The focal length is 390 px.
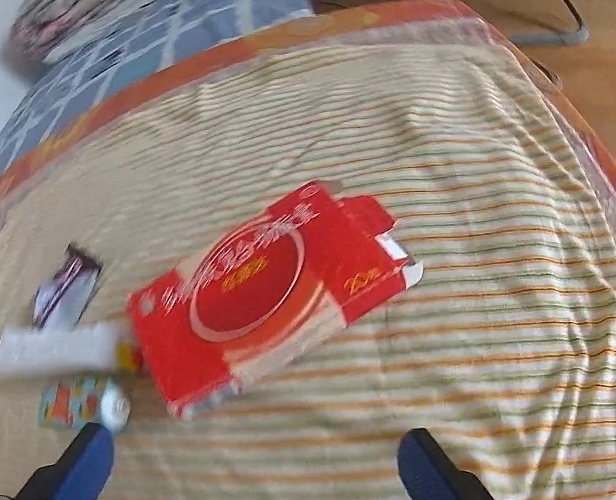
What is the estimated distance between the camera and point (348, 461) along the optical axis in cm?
16.3

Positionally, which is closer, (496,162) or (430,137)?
(496,162)

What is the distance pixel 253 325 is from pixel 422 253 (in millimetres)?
103

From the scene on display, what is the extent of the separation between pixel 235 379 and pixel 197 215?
0.14m

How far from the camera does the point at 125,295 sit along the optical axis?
25.6 centimetres

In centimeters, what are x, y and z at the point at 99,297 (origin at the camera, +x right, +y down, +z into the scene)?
(-15.7, 3.2, 26.3)

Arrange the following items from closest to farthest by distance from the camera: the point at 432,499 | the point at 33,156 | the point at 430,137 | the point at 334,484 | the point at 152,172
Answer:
the point at 432,499 → the point at 334,484 → the point at 430,137 → the point at 152,172 → the point at 33,156

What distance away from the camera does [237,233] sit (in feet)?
0.71

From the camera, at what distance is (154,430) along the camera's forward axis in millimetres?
195

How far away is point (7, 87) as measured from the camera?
97.5 centimetres

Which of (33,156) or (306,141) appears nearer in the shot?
(306,141)

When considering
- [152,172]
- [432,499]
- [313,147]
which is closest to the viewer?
[432,499]

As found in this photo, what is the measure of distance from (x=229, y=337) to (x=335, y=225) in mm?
82

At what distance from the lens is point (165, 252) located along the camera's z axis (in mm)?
265

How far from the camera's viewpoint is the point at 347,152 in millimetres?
268

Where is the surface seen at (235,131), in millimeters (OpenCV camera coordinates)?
(-59, -103, 319)

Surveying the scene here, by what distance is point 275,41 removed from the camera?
1.433ft

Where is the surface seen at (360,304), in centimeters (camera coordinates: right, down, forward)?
(2.6, 2.6, 19.0)

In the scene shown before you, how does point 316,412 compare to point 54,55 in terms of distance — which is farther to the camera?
point 54,55

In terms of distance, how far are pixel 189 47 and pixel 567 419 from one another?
668 millimetres

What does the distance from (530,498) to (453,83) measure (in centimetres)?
29.2

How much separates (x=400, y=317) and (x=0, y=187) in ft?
2.29

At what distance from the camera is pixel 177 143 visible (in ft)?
1.11
